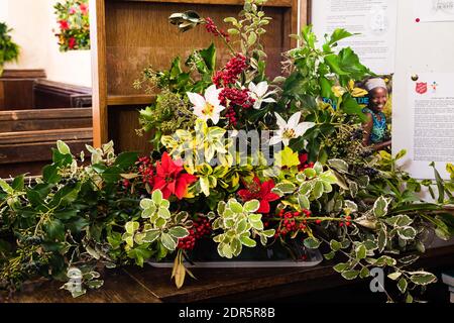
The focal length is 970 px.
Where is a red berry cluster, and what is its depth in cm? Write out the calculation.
Position in the image: (291, 222)
Endpoints: (274, 233), (310, 211)
Size in the image = √((310 - 274)² + (233 - 211)²) = 42 px
True size ≈ 9.8 cm
Depth = focal length × true size / size in the image = 970 × 9.8 / 42 = 226.3 cm
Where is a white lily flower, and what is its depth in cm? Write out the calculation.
Position in the image: (290, 129)
Endpoints: (269, 140), (313, 122)
Size in the image = √((313 - 269)² + (140 - 122)²) = 48 px
True size ≈ 11.3 cm
Depth = focal length × true size / size in the image = 970 × 11.3 / 48 = 228.4 cm
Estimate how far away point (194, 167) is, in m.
2.253
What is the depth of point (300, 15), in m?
2.904
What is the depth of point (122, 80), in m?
2.767
